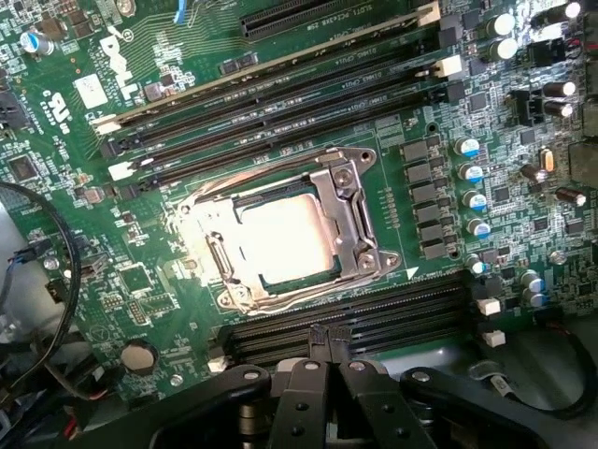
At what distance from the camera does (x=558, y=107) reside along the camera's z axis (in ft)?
0.506

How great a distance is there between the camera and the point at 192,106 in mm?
169

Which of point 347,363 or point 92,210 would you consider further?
point 92,210

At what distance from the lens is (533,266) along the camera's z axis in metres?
0.193

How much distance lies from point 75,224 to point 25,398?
138 millimetres

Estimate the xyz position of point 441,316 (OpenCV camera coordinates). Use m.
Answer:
(0.078, 0.048, 0.201)

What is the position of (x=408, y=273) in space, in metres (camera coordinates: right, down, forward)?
(0.059, 0.024, 0.198)

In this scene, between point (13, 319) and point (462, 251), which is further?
point (13, 319)

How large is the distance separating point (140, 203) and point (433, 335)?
0.175 m

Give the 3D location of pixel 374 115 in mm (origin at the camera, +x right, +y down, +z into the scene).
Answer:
(34, -51, 166)

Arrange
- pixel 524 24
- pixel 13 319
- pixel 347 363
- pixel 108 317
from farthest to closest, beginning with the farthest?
pixel 13 319 → pixel 108 317 → pixel 524 24 → pixel 347 363

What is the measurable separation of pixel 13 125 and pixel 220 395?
169 millimetres

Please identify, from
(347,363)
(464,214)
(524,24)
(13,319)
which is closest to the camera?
(347,363)

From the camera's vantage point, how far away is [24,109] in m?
0.178

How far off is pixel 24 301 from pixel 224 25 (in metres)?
0.215

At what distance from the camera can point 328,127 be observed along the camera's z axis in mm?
169

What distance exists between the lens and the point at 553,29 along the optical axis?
6.01 inches

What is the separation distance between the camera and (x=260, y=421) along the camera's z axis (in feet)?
0.322

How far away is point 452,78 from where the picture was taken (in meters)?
0.158

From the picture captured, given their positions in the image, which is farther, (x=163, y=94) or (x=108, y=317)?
(x=108, y=317)

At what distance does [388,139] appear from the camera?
0.173 m

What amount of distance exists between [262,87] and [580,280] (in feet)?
0.632
